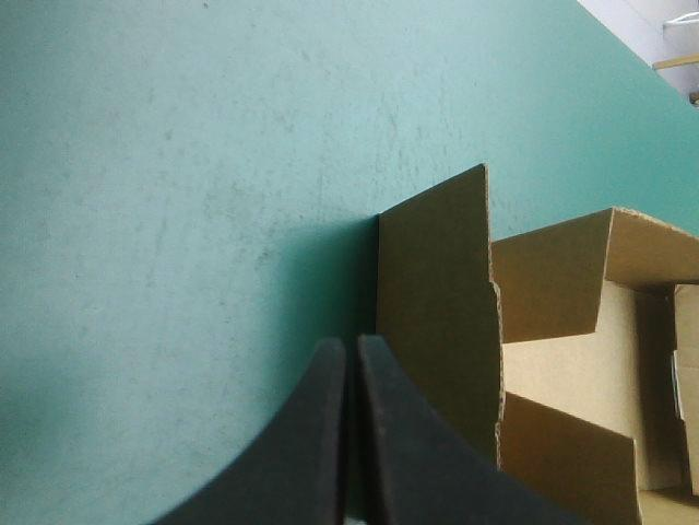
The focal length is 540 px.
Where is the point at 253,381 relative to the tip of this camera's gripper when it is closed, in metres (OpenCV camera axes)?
(-0.049, 0.043, 0.159)

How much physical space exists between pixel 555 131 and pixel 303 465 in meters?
0.511

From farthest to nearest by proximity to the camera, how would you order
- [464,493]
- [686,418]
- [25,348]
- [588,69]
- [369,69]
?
[588,69]
[686,418]
[369,69]
[25,348]
[464,493]

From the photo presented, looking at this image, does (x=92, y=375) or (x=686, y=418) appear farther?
(x=686, y=418)

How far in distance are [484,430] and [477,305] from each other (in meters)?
0.052

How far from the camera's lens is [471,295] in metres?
0.248

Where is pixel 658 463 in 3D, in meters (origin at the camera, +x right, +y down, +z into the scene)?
(0.273, 0.199, 0.477)

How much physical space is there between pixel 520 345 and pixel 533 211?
0.401 feet

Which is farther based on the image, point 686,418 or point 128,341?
point 686,418

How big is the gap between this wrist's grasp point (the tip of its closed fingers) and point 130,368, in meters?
0.161

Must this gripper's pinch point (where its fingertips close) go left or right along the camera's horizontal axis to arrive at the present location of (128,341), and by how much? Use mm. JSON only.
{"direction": "left", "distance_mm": 100}

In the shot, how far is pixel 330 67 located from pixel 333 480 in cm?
32.5

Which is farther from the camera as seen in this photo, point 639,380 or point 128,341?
point 639,380

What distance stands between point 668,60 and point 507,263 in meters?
3.532

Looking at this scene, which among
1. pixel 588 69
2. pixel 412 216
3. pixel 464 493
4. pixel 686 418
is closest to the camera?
pixel 464 493

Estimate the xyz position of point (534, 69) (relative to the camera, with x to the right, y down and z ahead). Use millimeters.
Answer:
(181, -159, 521)

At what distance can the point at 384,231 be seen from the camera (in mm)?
347

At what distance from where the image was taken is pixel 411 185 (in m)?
0.382

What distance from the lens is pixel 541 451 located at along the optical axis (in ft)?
1.011

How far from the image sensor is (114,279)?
248 mm

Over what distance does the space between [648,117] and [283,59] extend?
518 mm

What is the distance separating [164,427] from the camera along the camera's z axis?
0.248 meters

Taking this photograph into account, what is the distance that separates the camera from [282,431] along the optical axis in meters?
0.080

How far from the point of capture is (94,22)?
0.269 meters

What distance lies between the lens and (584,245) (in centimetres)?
29.8

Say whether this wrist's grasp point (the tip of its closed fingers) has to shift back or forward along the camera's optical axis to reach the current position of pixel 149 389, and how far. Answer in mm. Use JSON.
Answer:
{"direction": "forward", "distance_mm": 127}

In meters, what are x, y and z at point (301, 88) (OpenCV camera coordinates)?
(-0.027, -0.093, 0.341)
